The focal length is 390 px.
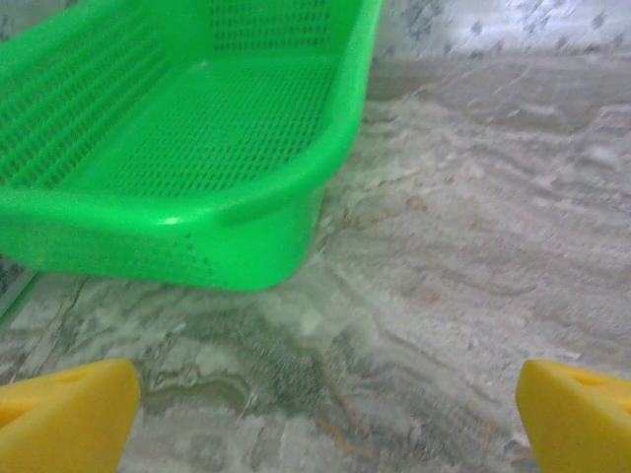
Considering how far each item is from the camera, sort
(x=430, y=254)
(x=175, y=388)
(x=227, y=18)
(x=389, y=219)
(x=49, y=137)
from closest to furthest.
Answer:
1. (x=175, y=388)
2. (x=430, y=254)
3. (x=389, y=219)
4. (x=49, y=137)
5. (x=227, y=18)

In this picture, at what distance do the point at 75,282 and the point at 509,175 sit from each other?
29.6cm

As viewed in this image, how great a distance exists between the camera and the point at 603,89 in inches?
12.83

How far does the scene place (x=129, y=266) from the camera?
0.670ft

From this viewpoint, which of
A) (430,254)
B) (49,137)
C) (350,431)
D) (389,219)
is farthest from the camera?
(49,137)

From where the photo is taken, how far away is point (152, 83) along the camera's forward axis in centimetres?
38.6

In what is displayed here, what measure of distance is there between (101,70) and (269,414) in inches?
12.62

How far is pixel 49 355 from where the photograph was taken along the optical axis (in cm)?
21.0

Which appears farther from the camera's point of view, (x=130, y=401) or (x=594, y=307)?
(x=594, y=307)

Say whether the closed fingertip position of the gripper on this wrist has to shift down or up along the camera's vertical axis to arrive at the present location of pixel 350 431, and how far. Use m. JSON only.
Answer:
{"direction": "down", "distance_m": 0.049}

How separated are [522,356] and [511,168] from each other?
143mm

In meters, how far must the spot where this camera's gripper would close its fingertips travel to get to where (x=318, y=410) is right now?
0.092

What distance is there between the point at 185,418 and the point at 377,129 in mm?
252

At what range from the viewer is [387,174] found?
0.922ft

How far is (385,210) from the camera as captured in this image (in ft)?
0.842

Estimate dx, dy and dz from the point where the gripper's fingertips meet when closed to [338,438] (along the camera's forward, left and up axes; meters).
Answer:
(0.072, -0.007, -0.051)

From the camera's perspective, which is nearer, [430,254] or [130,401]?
[130,401]

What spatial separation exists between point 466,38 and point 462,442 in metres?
0.409

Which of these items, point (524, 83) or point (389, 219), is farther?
point (524, 83)

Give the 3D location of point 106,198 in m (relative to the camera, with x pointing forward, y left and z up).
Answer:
(0.138, 0.077, 0.014)

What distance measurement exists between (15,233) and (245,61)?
1.064ft

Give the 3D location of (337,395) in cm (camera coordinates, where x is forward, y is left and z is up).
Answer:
(17.7, -0.8, -7.3)

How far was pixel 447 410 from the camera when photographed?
16.7cm

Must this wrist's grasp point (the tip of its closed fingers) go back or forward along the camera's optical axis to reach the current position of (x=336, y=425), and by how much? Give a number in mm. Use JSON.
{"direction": "forward", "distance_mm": 76}

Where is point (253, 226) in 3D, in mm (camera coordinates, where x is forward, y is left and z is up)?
(153, 26, 4)

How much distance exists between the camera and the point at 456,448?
157 millimetres

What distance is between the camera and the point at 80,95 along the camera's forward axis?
312 millimetres
